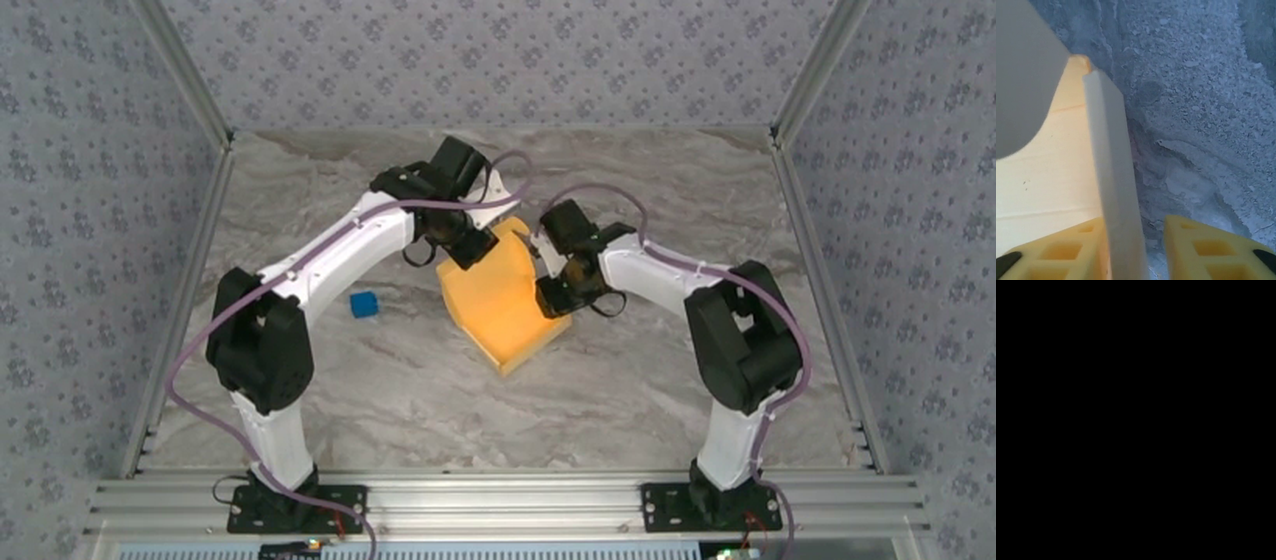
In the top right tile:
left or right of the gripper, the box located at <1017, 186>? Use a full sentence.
The box located at <1017, 186> is positioned to the gripper's left.
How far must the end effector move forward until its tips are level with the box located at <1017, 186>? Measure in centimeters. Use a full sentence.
The forward offset of the box located at <1017, 186> from the gripper's fingertips along the gripper's axis is 2.8 cm.
